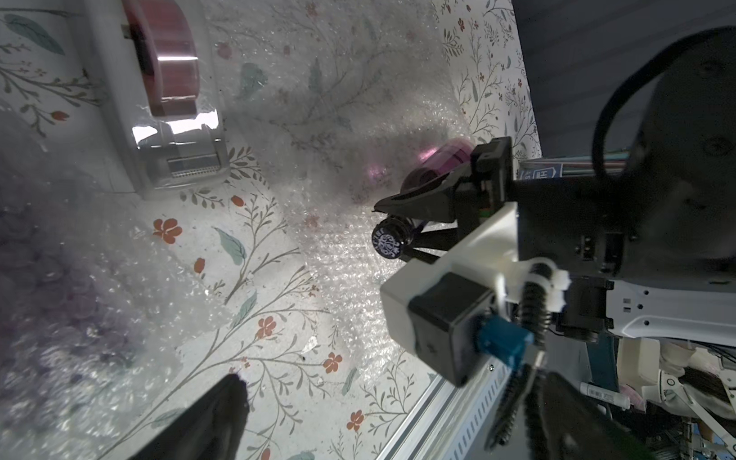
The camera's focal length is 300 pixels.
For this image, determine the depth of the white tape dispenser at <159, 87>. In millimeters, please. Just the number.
163
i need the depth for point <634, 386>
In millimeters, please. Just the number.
731
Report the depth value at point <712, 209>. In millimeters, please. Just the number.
92
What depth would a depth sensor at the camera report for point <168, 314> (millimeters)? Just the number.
183
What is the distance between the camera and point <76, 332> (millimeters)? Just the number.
140
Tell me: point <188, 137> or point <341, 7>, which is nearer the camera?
point <188, 137>
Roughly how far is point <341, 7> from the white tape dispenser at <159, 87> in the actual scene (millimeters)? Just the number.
205
